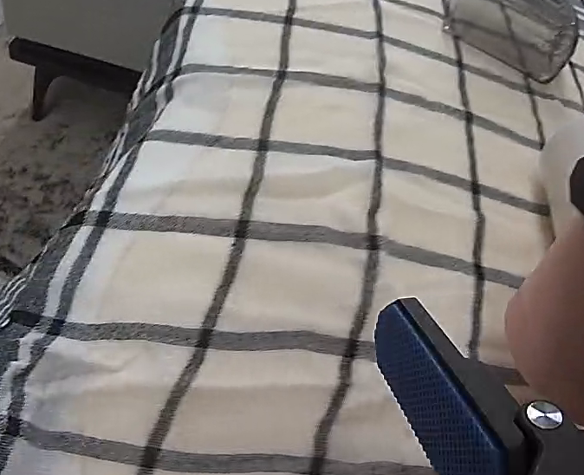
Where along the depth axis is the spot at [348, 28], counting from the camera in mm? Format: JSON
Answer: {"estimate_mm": 327}
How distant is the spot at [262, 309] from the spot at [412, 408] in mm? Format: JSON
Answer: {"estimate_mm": 118}
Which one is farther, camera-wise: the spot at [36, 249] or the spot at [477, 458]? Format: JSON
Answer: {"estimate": "spot at [36, 249]"}
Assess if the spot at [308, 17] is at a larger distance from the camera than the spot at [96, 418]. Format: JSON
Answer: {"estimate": true}
